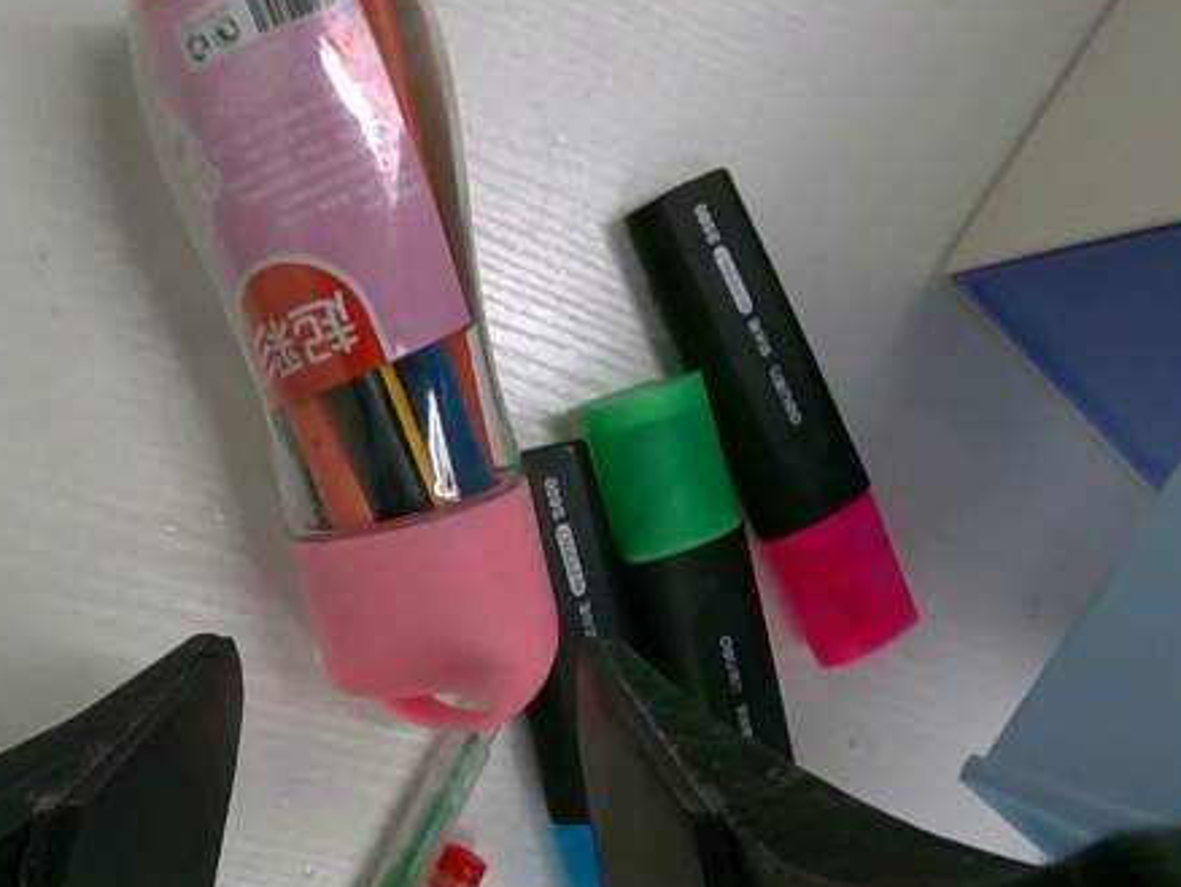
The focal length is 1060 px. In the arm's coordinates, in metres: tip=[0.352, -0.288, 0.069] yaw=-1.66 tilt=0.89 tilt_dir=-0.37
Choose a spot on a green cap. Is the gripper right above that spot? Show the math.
Green cap: pixel (664, 475)
Where the gripper would land: (365, 638)
Offset right in the picture ≈ 0.064 m
Offset up in the picture ≈ 0.027 m
Picture right, in the arm's axes = (cos(yaw), sin(yaw)) = (cos(-1.66), sin(-1.66)) = (-0.089, -0.996)
Picture up, in the arm's axes = (-sin(yaw), cos(yaw)) = (0.996, -0.089)
Move = offset right × picture right + offset up × picture up = 0.064 × (-0.089, -0.996) + 0.027 × (0.996, -0.089) = (0.021, -0.066) m
Target = tip + move = (0.352, -0.288) + (0.021, -0.066) = (0.373, -0.354) m
Distance to move = √(0.021² + (-0.066)²) = 0.069 m
Lined up (within 0.02 m)? 0.069 ≥ 0.02, so no
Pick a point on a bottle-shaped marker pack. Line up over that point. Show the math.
Bottle-shaped marker pack: pixel (292, 82)
Where the gripper would land: (365, 638)
Offset right in the picture ≈ -0.012 m
Offset up in the picture ≈ 0.083 m
Picture right, in the arm's axes = (cos(yaw), sin(yaw)) = (cos(-1.66), sin(-1.66)) = (-0.089, -0.996)
Picture up, in the arm's axes = (-sin(yaw), cos(yaw)) = (0.996, -0.089)
Move = offset right × picture right + offset up × picture up = -0.012 × (-0.089, -0.996) + 0.083 × (0.996, -0.089) = (0.084, 0.005) m
Target = tip + move = (0.352, -0.288) + (0.084, 0.005) = (0.436, -0.283) m
Distance to move = √(0.084² + 0.005²) = 0.084 m
Lined up to begin with (within 0.02 m)? 0.084 ≥ 0.02, so no
